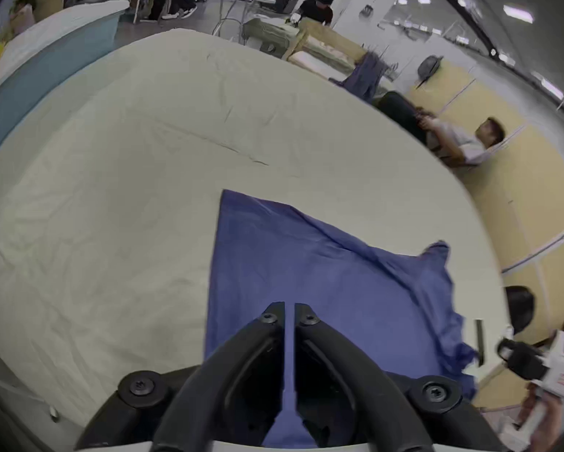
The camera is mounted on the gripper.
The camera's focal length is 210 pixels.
Query: Which one is farther, camera-wise: the point at 365,332 or the point at 449,321?
Result: The point at 449,321.
Query: Which one is farther, camera-wise: the point at 255,65 or the point at 125,153?
Result: The point at 255,65.
Query: Which one is farther, camera-wise: the point at 452,178 or the point at 198,169?
Result: The point at 452,178.
Query: Report the depth value at the point at 158,203.
Result: 9.8 in.
Query: Please compute the straight-line distance between the point at 158,203 and the point at 255,65.
Result: 24.1 in.
